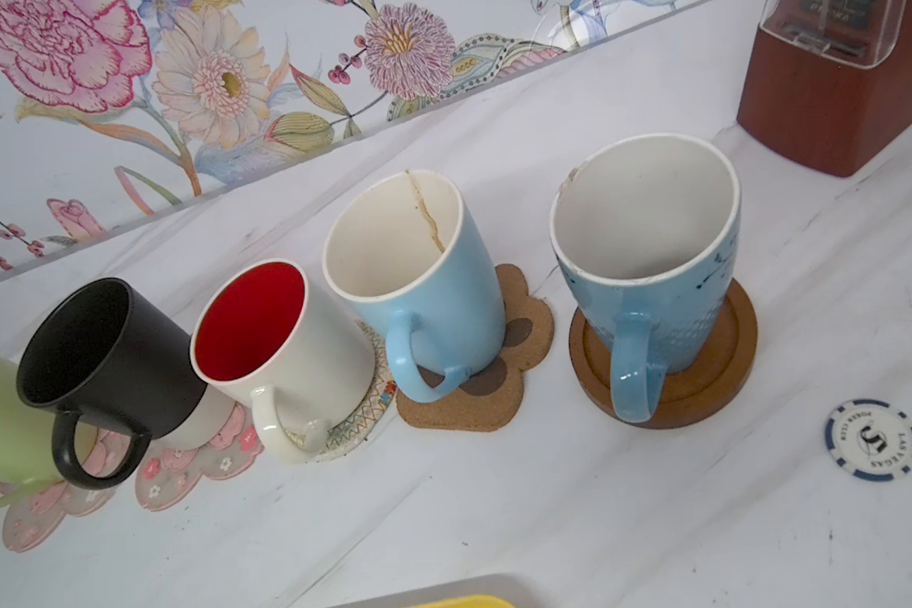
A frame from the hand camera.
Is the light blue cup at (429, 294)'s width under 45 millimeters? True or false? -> False.
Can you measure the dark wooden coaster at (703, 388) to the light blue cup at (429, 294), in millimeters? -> It's about 156 millimeters.
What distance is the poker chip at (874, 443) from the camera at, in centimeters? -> About 25.9 centimeters from the camera.
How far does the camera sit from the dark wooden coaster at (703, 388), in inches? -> 11.4 inches or so.
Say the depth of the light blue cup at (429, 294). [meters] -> Close to 0.260 meters.
